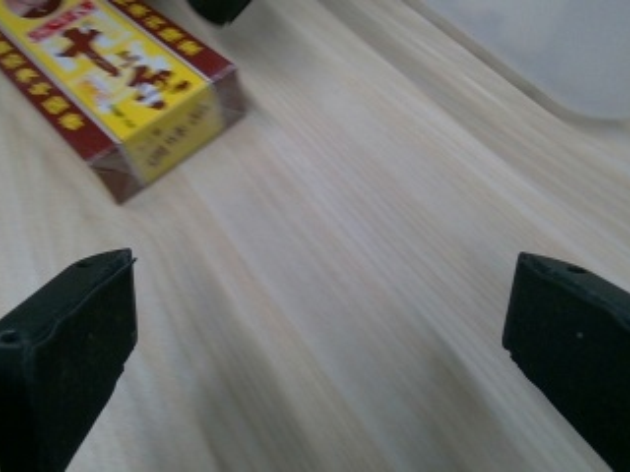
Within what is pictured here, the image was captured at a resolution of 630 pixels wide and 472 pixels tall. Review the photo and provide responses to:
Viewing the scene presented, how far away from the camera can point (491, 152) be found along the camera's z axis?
153 mm

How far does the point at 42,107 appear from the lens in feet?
0.436

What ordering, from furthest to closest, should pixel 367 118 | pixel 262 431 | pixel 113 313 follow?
pixel 367 118
pixel 262 431
pixel 113 313

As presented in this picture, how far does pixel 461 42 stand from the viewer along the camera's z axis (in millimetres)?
179

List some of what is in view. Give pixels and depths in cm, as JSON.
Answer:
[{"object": "box", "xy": [97, 67], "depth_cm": 14.1}]

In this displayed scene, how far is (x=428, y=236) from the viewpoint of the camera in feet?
0.450

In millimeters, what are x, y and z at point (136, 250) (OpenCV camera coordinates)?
(-58, 5, 134)

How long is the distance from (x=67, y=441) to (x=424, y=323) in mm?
92

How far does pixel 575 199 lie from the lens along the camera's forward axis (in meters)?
0.144

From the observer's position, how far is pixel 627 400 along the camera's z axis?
0.068 m

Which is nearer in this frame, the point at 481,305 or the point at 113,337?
the point at 113,337

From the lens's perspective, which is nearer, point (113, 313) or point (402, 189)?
point (113, 313)

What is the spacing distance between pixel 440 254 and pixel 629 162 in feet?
0.245

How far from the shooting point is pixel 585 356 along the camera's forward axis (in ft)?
0.245

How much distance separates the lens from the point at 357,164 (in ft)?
0.494

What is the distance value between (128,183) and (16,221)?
4.3cm

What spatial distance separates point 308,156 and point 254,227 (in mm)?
34

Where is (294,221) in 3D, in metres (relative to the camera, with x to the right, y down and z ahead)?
(-0.007, -0.005, 0.140)
